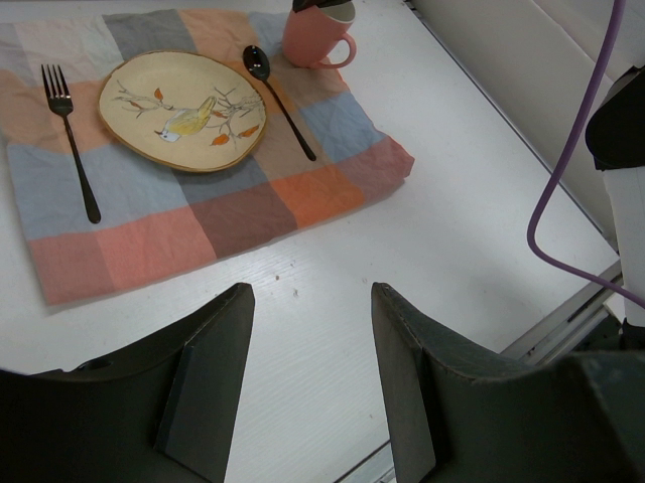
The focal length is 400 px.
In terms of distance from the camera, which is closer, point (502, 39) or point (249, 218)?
point (249, 218)

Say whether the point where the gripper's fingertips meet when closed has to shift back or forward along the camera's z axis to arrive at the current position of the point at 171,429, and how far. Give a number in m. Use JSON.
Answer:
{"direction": "back", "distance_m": 0.077}

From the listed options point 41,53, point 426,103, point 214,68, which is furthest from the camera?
point 426,103

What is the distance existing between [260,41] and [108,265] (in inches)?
15.83

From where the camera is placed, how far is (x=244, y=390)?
381 millimetres

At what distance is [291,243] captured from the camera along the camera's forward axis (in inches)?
18.71

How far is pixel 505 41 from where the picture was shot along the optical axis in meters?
0.763

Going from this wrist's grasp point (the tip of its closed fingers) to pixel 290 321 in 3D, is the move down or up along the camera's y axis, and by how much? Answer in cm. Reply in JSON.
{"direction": "down", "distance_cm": 6.5}

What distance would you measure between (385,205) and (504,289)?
0.204 meters

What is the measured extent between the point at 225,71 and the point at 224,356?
523 millimetres

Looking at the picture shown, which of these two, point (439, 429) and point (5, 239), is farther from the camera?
point (5, 239)

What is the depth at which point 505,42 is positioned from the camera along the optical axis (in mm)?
764

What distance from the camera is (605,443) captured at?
0.031 metres

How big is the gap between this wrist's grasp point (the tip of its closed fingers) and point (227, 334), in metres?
0.044

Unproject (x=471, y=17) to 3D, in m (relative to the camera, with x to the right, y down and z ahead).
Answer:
(0.300, -0.473, 0.803)

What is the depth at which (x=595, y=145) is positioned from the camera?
35.0 cm

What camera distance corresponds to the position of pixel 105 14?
514 millimetres

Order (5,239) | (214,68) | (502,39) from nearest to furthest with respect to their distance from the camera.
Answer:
(5,239) → (214,68) → (502,39)

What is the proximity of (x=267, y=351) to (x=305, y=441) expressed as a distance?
9.4cm

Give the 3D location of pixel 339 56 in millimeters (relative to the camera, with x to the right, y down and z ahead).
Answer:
(24, -330, 679)

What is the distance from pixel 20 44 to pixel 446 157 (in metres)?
0.591

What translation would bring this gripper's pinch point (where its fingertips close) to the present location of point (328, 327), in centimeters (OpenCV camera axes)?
(0.9, 7.3, 29.0)

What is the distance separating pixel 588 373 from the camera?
33mm

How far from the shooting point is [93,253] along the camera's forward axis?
1.269 feet

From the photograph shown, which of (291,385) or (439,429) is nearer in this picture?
(439,429)

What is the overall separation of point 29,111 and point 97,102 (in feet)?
0.221

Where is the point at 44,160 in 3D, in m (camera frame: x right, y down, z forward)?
(-0.292, -0.090, 0.407)
